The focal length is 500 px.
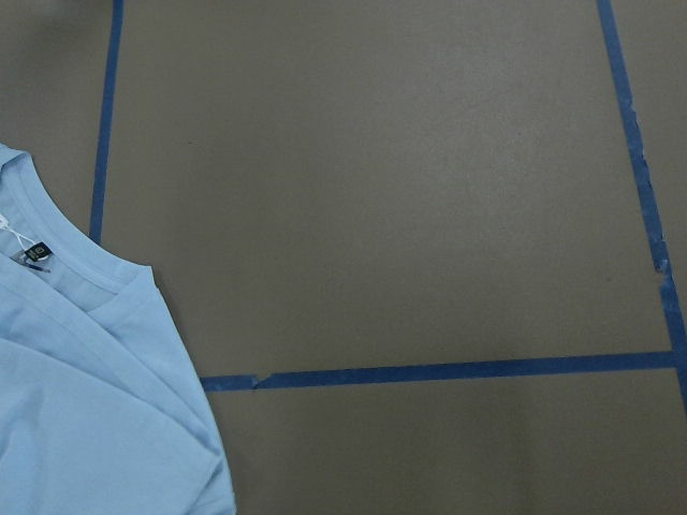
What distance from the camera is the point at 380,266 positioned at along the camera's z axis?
344 mm

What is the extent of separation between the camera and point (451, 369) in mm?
318

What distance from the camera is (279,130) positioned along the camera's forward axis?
385 millimetres

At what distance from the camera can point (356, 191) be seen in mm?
362

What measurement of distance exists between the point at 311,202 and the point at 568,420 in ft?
0.72

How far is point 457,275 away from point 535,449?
11.6cm

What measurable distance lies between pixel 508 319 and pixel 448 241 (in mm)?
65

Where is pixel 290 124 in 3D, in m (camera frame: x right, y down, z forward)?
(-0.042, -0.102, 0.385)

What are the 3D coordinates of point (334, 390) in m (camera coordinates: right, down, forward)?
(-0.007, 0.088, 0.325)

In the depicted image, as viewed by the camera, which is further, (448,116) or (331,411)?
(448,116)

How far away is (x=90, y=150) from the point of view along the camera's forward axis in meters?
0.41

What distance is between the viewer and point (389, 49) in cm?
39.1

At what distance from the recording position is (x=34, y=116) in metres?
0.42

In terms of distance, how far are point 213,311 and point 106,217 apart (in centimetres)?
12.0

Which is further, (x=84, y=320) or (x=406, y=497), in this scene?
(x=84, y=320)

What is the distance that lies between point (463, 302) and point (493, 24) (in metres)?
0.22

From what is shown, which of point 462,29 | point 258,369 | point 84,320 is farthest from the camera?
point 462,29

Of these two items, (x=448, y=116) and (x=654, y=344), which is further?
(x=448, y=116)

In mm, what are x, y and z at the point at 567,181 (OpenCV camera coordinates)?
(153, -51, 341)

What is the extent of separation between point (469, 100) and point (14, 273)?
0.37 m

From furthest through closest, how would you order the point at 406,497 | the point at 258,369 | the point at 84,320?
the point at 84,320
the point at 258,369
the point at 406,497

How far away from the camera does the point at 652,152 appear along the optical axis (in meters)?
0.34

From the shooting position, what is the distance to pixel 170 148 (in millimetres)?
395
